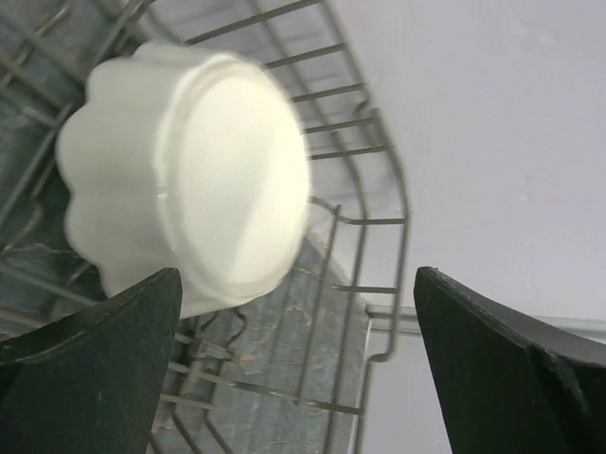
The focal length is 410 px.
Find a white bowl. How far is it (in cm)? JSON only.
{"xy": [182, 160], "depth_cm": 14.6}
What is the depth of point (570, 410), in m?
0.063
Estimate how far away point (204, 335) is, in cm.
24.4
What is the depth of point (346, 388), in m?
0.433
